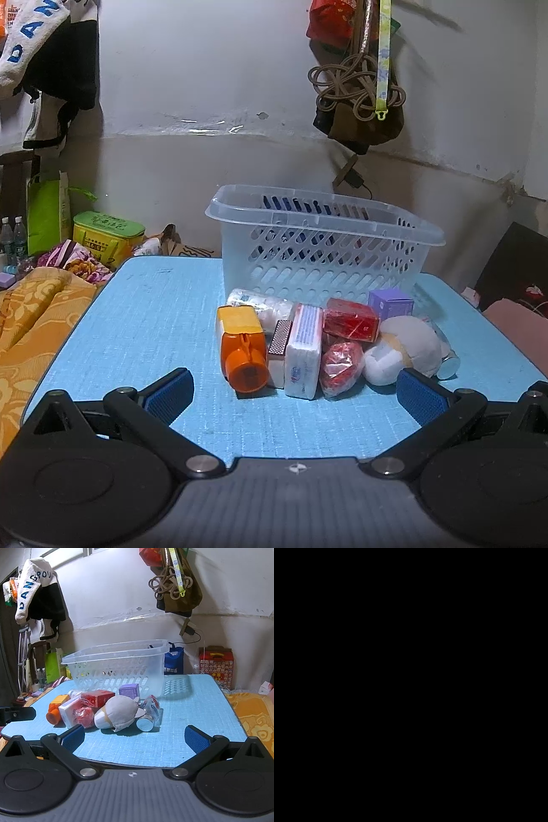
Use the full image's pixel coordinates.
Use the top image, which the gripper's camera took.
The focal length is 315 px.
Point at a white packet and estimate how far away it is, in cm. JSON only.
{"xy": [304, 352], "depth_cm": 23.5}
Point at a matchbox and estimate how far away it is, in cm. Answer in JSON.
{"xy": [279, 348], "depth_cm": 25.7}
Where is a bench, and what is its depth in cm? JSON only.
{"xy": [148, 316], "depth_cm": 33.4}
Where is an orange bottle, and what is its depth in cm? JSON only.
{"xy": [242, 352], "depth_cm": 24.2}
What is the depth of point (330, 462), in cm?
6.1
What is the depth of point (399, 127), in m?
0.825
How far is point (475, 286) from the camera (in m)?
1.291
